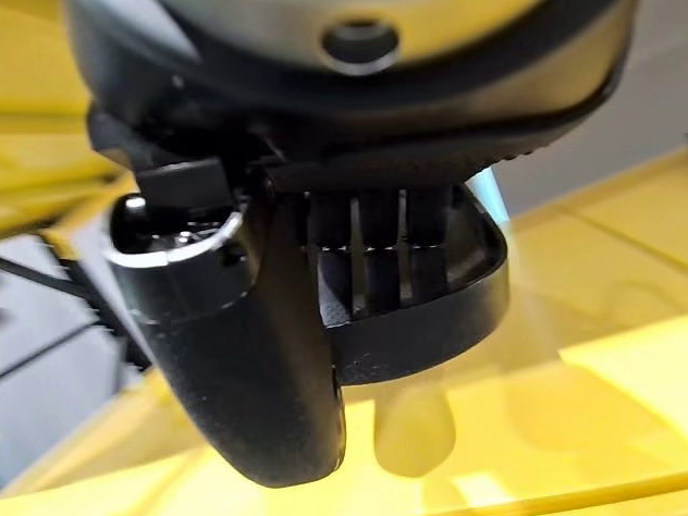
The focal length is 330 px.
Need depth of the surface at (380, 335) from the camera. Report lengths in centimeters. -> 8.2 centimetres
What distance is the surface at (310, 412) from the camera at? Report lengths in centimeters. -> 6.7 centimetres
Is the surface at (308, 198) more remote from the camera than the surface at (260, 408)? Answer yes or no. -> Yes
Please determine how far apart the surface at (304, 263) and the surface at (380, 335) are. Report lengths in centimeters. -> 2.8 centimetres
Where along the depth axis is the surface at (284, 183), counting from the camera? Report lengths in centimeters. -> 7.0 centimetres
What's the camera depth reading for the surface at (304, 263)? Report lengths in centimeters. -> 7.0 centimetres
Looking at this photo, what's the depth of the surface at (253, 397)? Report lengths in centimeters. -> 6.0 centimetres
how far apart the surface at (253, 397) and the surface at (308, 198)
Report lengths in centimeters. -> 5.7 centimetres
